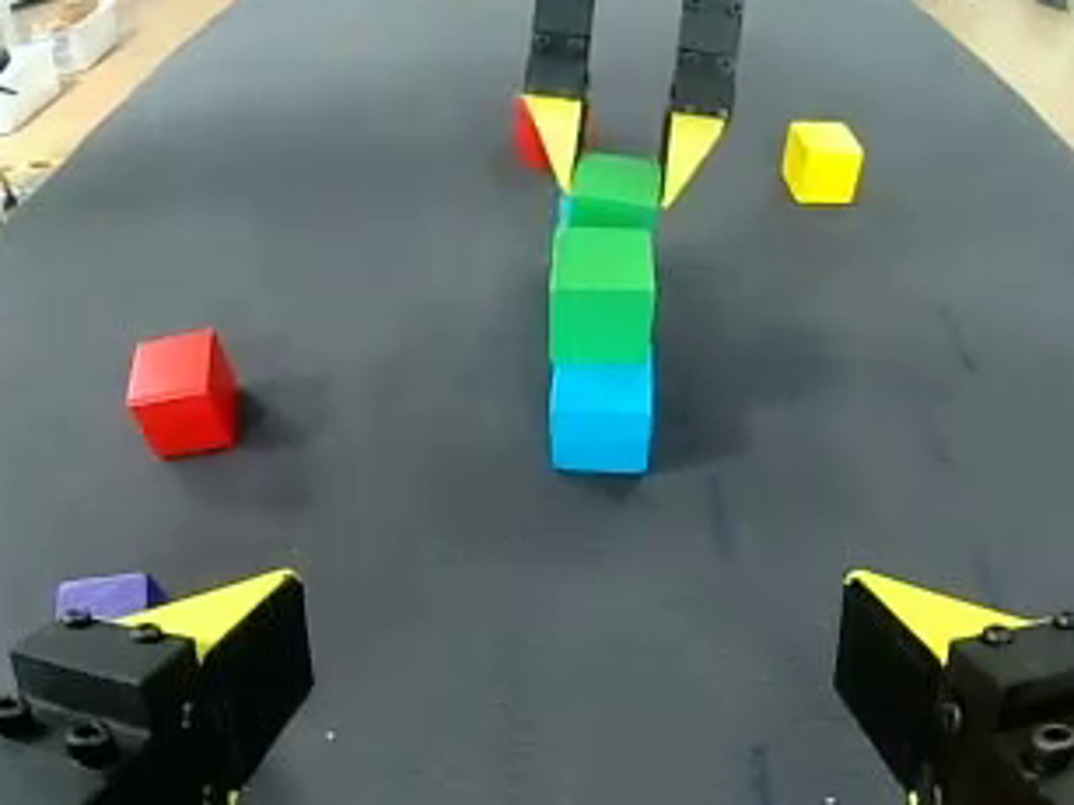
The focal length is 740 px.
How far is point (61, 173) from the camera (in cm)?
37.4
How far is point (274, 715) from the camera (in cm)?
8.7
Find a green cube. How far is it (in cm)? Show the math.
Pixel: (603, 264)
Edges: (603, 229), (603, 362)
Size in the image = 362 - 229 = 133 px
True size ≈ 4.0 cm
Distance from the camera = focal length × true size / size in the image = 740 × 4.0 / 133 = 22.3 cm
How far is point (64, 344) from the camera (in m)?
0.264
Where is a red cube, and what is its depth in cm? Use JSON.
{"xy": [183, 383], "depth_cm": 21.2}
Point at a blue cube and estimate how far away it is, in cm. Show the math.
Pixel: (603, 404)
Edges: (550, 418), (652, 418)
Size in the image = 652 - 550 = 102 px
True size ≈ 3.0 cm
Distance from the camera = focal length × true size / size in the image = 740 × 3.0 / 102 = 21.8 cm
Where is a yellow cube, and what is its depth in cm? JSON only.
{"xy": [823, 166], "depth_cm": 34.3}
